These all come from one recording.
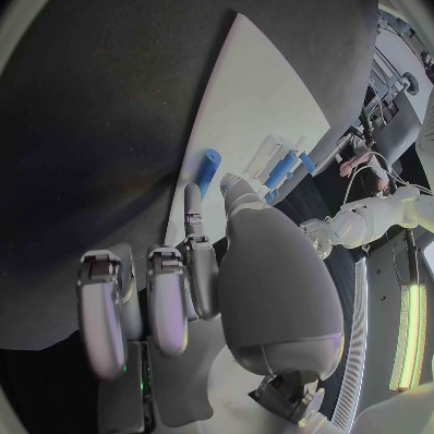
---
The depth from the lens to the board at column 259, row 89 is 102 mm.
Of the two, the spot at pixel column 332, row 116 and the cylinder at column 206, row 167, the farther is the spot at pixel column 332, row 116.
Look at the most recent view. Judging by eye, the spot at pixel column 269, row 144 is 171 mm from the camera.
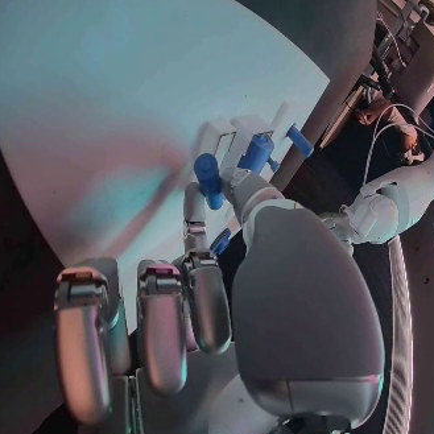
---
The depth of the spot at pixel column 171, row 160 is 119 mm.
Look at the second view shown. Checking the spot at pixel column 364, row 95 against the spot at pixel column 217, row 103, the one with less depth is the spot at pixel column 217, row 103.
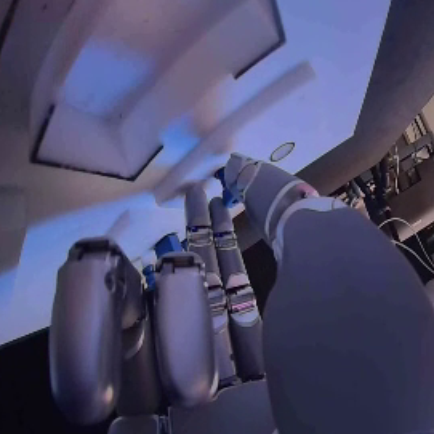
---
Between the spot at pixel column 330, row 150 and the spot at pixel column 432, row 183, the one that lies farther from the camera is the spot at pixel column 432, row 183.
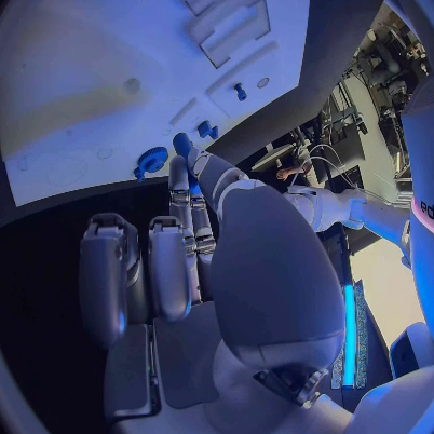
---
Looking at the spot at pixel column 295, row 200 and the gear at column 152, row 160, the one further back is the spot at pixel column 295, row 200.
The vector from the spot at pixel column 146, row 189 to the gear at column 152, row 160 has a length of 172 mm.
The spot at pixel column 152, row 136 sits 209 mm from the camera.
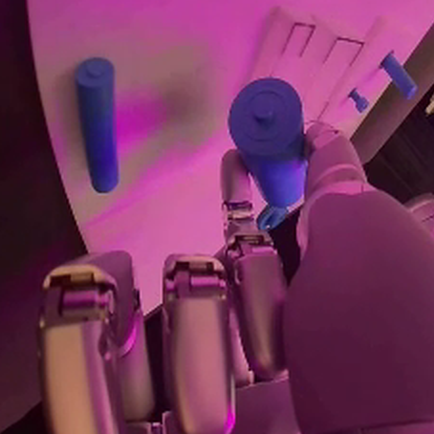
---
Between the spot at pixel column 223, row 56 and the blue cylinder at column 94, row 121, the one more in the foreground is the blue cylinder at column 94, row 121.
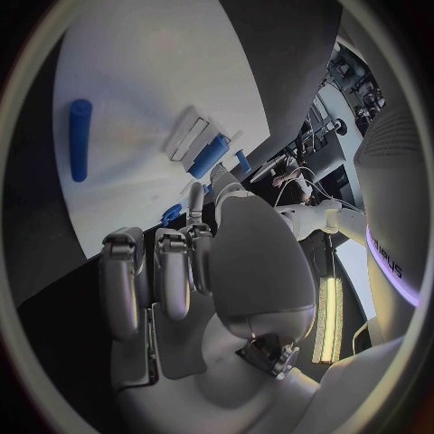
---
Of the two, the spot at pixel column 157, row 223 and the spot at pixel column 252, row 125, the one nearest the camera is the spot at pixel column 252, row 125.
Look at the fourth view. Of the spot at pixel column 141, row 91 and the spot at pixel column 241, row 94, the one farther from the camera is the spot at pixel column 241, row 94.
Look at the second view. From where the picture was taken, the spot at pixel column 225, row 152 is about 138 mm away.
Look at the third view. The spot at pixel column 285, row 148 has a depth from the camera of 159 mm.
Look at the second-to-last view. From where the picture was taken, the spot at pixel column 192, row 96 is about 135 mm away.
